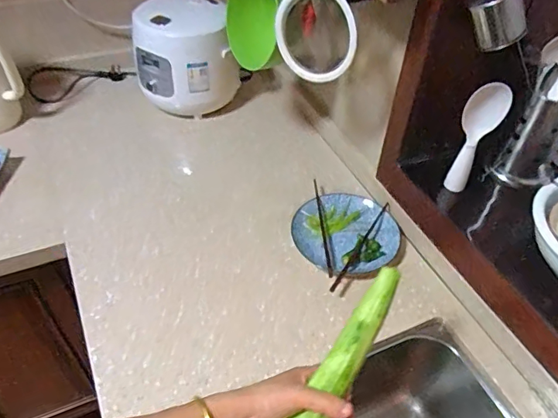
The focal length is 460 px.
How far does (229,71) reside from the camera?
3.410 ft

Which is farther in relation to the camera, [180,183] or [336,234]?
[180,183]

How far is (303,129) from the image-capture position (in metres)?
1.07

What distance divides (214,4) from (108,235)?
555 millimetres

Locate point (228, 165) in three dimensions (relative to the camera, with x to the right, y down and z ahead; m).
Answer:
(-0.105, -0.089, 0.985)

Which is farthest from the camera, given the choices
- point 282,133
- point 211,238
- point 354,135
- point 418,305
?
point 282,133

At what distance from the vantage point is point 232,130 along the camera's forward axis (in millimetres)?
1082

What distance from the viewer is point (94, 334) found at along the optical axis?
699 millimetres

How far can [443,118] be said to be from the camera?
788mm

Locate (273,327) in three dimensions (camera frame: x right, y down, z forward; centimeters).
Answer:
(-0.8, 18.9, 72.5)

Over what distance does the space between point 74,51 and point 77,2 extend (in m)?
0.17

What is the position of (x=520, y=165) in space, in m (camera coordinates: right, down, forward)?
(0.423, -0.075, 0.798)

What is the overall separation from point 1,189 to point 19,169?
0.08 m

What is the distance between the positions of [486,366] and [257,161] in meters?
0.59

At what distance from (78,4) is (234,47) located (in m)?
0.38

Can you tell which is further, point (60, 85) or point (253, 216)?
point (60, 85)

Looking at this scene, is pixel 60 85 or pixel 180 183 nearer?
pixel 180 183

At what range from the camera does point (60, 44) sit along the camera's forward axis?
118.3 centimetres

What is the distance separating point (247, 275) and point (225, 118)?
1.559ft

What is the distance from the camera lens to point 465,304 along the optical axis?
2.509ft

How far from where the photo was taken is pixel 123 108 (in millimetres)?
1141

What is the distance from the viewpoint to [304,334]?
715mm

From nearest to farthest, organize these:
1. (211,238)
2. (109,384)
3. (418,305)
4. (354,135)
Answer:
(109,384) → (418,305) → (211,238) → (354,135)
